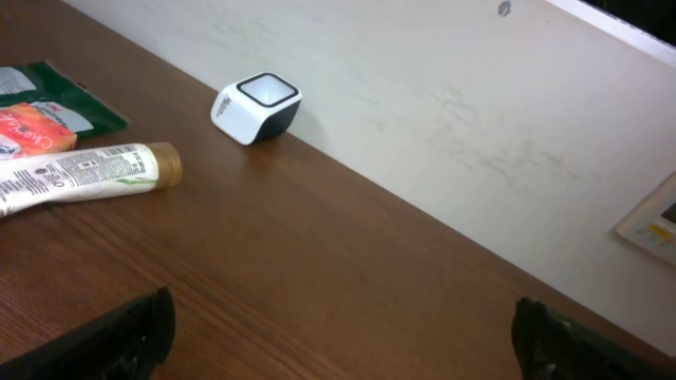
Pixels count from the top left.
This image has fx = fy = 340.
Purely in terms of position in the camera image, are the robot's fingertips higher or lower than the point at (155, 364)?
Higher
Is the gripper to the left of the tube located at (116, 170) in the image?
No
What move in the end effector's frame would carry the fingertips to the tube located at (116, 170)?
Left: 19.3 cm, down: 3.8 cm, forward: 20.5 cm
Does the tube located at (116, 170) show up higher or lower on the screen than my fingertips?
Higher
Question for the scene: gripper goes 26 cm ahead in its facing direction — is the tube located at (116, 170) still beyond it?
No
